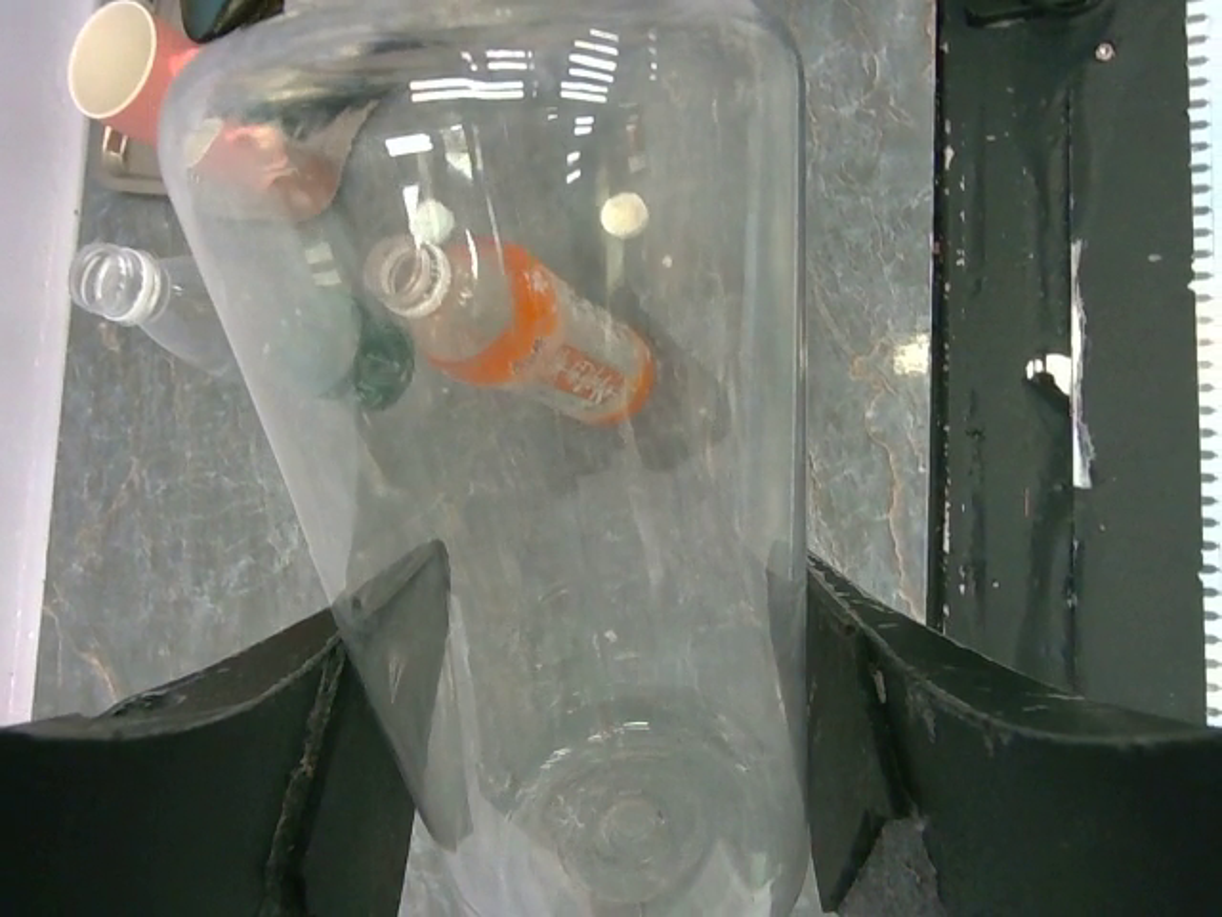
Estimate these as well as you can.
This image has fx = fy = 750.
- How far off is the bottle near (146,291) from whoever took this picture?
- 31.3 centimeters
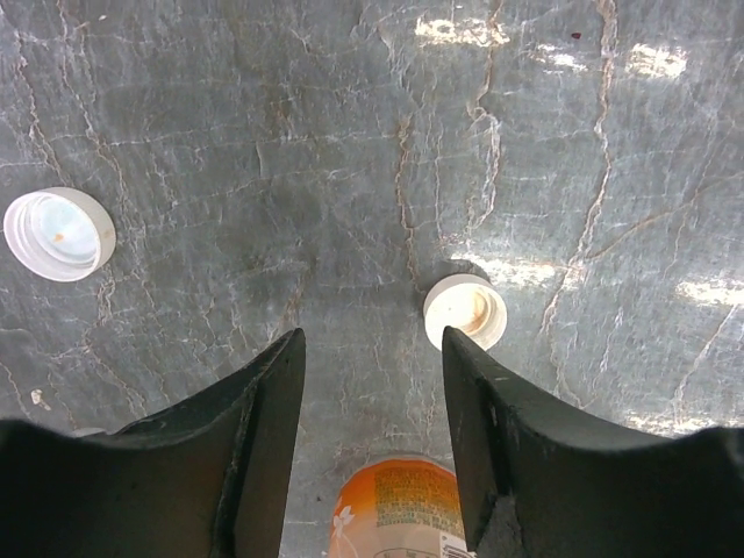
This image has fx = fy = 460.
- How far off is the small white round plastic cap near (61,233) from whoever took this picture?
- 16.0 centimeters
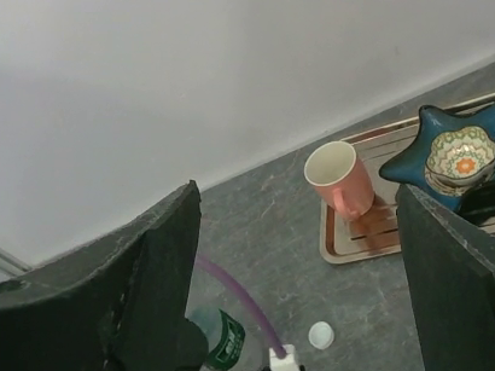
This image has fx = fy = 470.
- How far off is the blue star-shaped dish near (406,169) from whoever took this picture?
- 70.5 centimeters
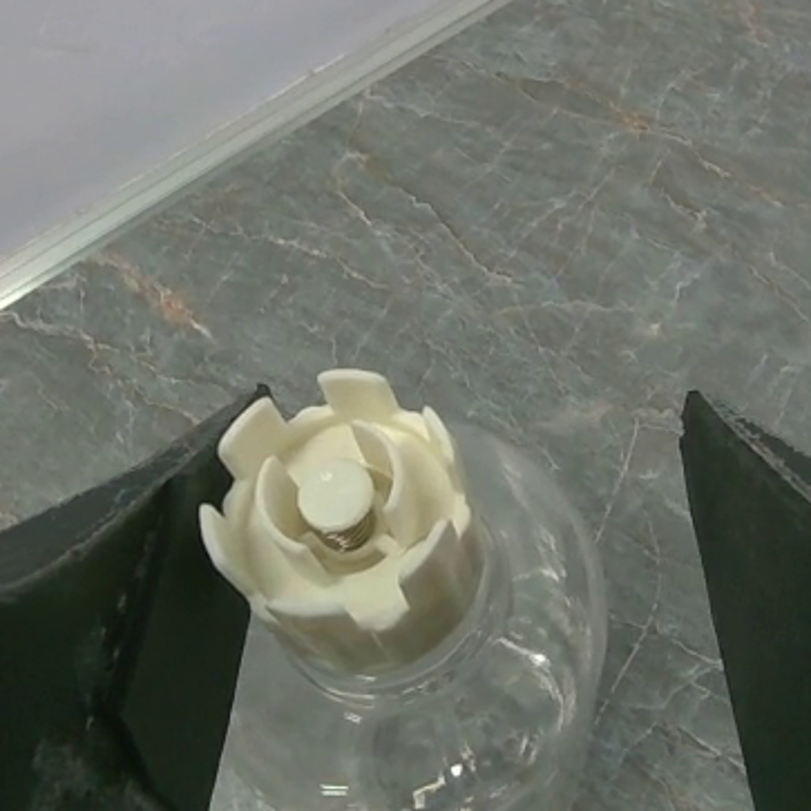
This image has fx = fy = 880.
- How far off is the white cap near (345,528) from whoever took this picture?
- 10.9 centimeters
